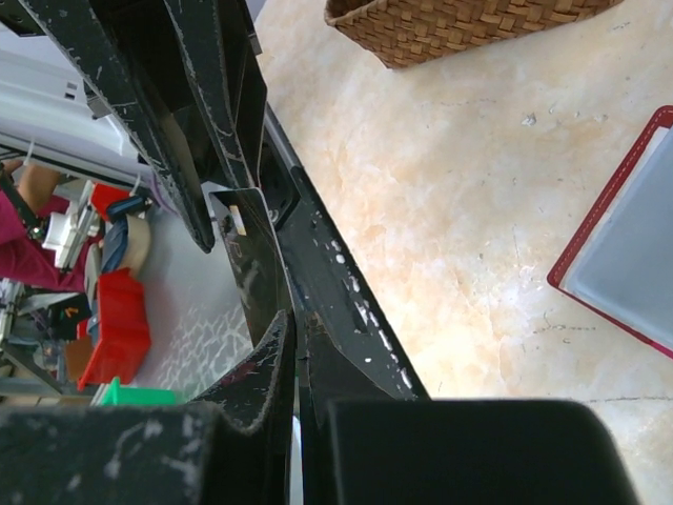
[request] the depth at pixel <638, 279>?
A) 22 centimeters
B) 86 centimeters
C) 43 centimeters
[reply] A
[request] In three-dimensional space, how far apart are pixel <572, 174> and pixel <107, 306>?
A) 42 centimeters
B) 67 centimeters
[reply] B
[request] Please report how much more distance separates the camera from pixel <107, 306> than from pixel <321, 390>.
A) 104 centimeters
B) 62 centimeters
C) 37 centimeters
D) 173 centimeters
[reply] B
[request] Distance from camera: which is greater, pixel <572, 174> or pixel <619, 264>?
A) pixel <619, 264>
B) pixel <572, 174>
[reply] B
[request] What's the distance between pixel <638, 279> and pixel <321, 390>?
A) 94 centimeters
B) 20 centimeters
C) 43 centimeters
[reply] B
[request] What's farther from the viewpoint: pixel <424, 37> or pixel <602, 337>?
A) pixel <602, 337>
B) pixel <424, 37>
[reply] B
